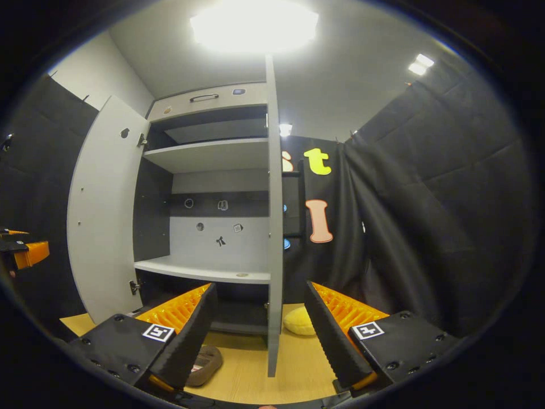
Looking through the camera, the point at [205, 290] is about 13 cm away.
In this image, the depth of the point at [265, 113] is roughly 61 cm.
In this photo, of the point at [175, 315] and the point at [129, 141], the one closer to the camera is the point at [175, 315].
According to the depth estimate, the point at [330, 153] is 126 cm from the camera.
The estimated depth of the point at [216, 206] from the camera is 78 cm.
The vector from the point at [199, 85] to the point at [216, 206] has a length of 63 cm.
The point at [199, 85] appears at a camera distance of 57 cm.
